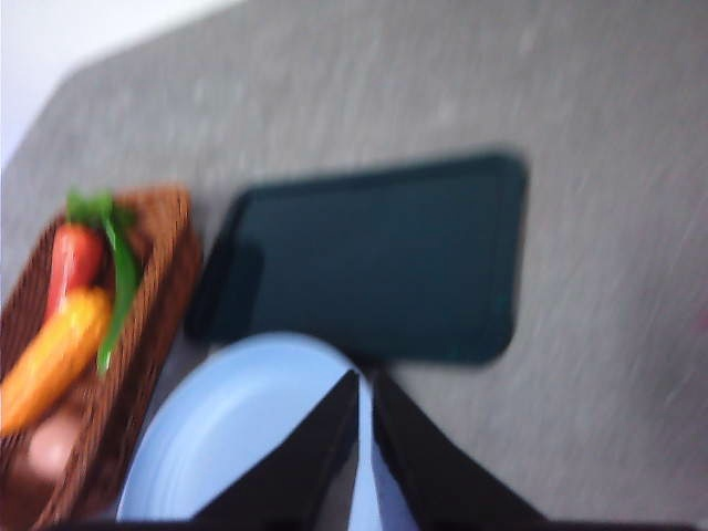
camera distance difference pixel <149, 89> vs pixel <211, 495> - 36.9 cm
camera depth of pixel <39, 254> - 49.5 cm
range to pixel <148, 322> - 37.4 cm
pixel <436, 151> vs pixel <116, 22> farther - pixel <116, 22>
